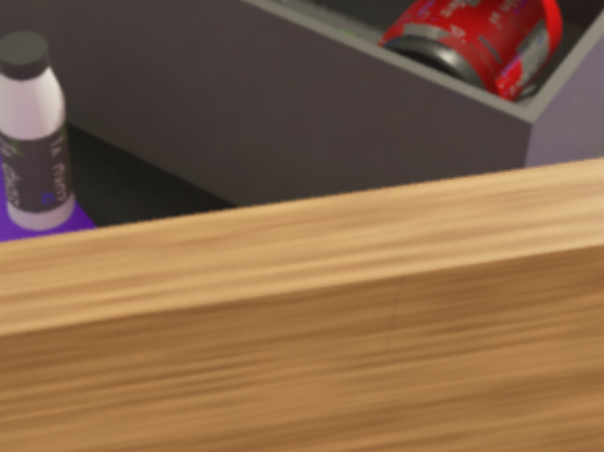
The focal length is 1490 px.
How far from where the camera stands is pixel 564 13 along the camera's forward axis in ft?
3.598

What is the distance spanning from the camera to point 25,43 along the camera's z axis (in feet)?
2.831

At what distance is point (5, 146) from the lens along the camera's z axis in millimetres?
897

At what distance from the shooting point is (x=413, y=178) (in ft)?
2.803

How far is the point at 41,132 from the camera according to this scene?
88.4cm

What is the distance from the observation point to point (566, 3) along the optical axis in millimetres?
1090

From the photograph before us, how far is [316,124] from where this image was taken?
0.871 meters

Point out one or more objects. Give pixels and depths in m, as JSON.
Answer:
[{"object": "bottle", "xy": [31, 134], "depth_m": 0.883}]

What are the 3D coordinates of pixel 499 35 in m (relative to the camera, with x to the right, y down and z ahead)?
(0.121, -0.116, 0.903)

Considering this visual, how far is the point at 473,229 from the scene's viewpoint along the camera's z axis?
25.6 centimetres
